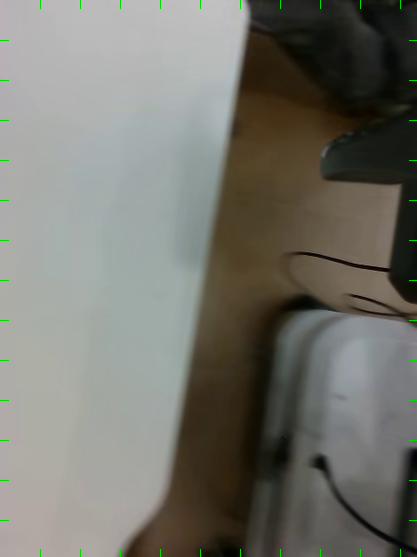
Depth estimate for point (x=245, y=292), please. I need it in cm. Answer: In camera coordinates, point (x=245, y=292) has a depth of 70.9 centimeters.
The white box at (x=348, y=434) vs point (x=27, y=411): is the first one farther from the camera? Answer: yep
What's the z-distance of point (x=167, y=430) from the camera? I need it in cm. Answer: Point (x=167, y=430) has a depth from the camera of 40.8 centimeters.
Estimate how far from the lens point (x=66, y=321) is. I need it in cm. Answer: The camera is separated from point (x=66, y=321) by 40.2 centimeters.
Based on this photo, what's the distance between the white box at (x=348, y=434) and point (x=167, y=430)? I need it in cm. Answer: The segment joining the white box at (x=348, y=434) and point (x=167, y=430) has a length of 31.4 centimeters.
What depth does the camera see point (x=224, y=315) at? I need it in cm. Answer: The distance between the lens and point (x=224, y=315) is 70.2 centimeters.
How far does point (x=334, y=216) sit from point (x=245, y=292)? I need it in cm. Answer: Going straight from point (x=245, y=292) to point (x=334, y=216) covers 16.3 centimeters.
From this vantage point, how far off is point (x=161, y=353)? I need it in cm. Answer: In camera coordinates, point (x=161, y=353) has a depth of 41.0 centimeters.
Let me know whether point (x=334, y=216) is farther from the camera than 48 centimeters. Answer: yep
